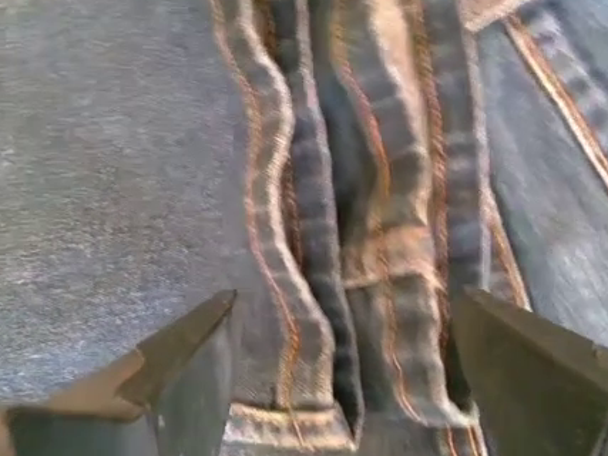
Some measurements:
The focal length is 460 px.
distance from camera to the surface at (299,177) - 15.0 cm
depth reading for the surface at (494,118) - 14.6 cm
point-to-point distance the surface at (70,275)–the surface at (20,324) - 2.7 cm
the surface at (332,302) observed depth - 14.7 cm
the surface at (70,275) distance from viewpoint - 17.4 cm
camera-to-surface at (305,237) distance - 15.0 cm
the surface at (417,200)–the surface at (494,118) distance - 3.6 cm
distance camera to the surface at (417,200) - 14.4 cm
